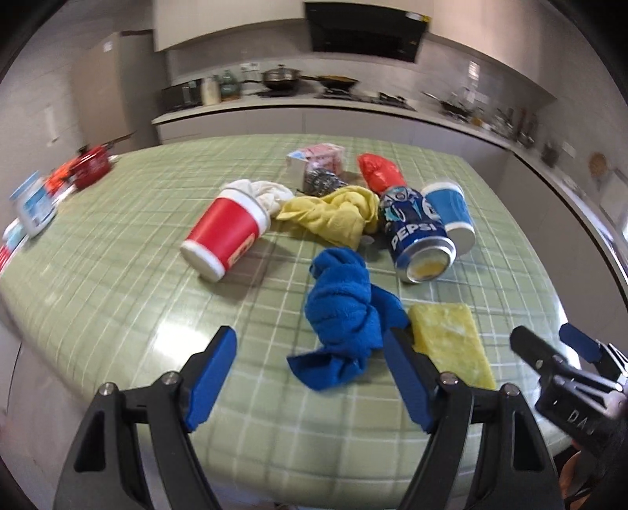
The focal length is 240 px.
Suppose a robot must pull the blue soda can @ [422, 250], not push it, so it lines up with the image centre. Which side of the blue soda can @ [422, 250] should the gripper hold, left or right? Format: JSON
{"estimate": "left"}
Say the blue soda can @ [422, 250] is blown leftward. Does it drift toward the middle or the edge of the image? Format: JSON
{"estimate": "the middle"}
